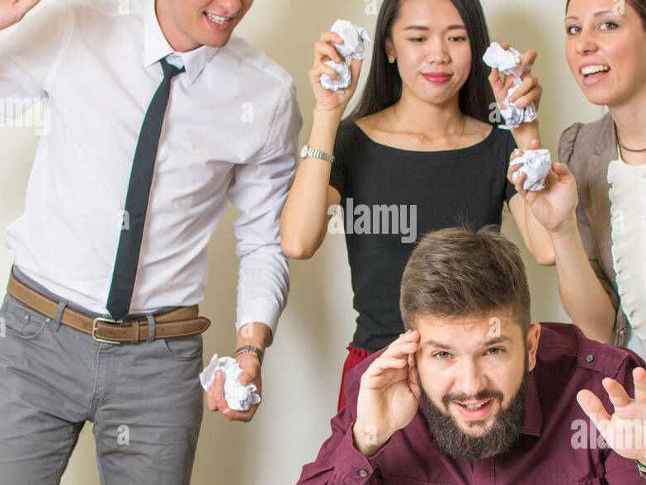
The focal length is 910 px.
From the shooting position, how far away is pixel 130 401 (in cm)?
243

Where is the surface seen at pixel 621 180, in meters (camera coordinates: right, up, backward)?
(0.79, 0.16, -2.37)

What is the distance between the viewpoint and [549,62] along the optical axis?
299cm

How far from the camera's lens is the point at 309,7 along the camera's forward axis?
3.05 metres

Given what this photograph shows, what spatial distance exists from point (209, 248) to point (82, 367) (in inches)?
33.8

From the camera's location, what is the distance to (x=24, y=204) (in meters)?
3.18

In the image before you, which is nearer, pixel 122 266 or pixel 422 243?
pixel 422 243

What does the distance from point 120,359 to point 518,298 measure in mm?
1114

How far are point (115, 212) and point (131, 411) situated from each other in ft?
1.74

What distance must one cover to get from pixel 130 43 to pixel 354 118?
660mm

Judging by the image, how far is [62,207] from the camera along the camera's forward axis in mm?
2429

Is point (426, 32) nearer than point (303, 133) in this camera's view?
Yes

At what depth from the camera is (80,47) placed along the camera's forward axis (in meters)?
2.44

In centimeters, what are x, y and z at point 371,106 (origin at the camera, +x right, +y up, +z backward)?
(14, 40, -267)

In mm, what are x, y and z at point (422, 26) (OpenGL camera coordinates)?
(273, 591, -2496)

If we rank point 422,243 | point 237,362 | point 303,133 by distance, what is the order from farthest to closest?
point 303,133, point 237,362, point 422,243

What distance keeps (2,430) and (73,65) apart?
0.96 metres

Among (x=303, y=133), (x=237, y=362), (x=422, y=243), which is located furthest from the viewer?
(x=303, y=133)

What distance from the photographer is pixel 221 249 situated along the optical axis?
3.13 meters

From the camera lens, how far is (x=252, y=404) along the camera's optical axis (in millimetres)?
2295

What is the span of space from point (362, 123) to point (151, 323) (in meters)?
0.82

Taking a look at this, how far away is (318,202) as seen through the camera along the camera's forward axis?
2444mm
